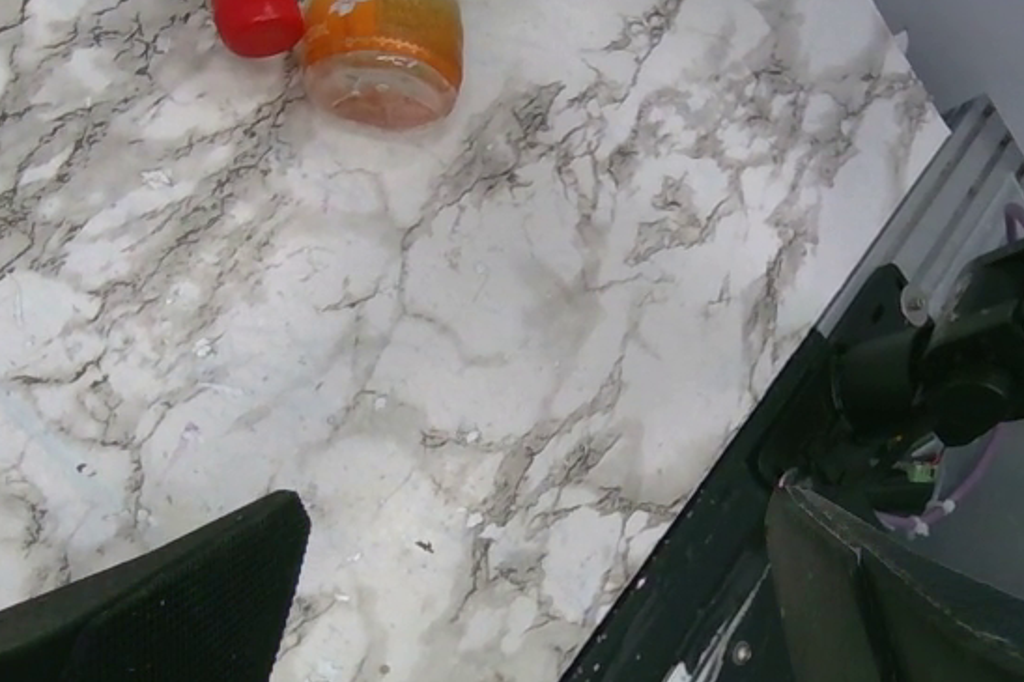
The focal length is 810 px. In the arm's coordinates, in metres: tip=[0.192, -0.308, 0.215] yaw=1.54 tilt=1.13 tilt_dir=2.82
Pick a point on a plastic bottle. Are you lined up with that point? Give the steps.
Plastic bottle: at (382, 43)
Where the gripper would land if it went straight down: (277, 527)
Offset right in the picture ≈ 0.013 m
Offset up in the picture ≈ 0.180 m
Picture right, in the arm's axes = (cos(yaw), sin(yaw)) = (cos(1.54), sin(1.54)) = (0.031, 1.000)
Picture up, in the arm's axes = (-sin(yaw), cos(yaw)) = (-1.000, 0.031)
Move = offset right × picture right + offset up × picture up = 0.013 × (0.031, 1.000) + 0.180 × (-1.000, 0.031) = (-0.180, 0.019) m
New position = tip + move = (0.192, -0.308) + (-0.180, 0.019) = (0.012, -0.289) m
Distance to move = √((-0.180)² + 0.019²) = 0.181 m
Lined up (within 0.02 m)? 0.181 ≥ 0.02, so no
